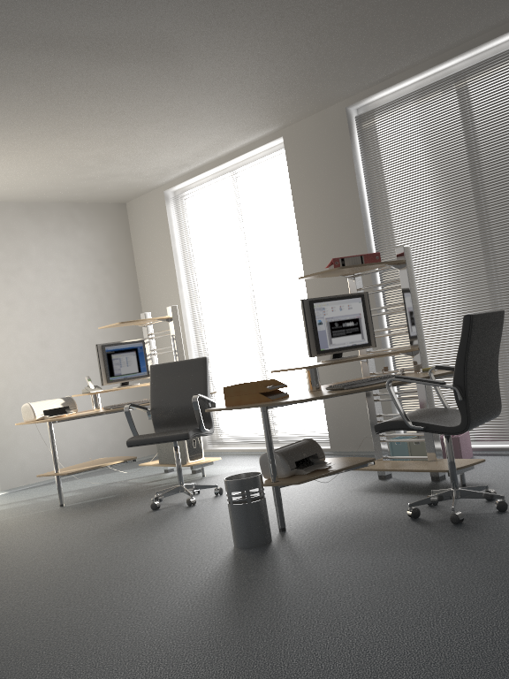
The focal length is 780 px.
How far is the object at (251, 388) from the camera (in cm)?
460.3
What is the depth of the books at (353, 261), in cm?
522.5
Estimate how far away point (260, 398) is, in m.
4.573
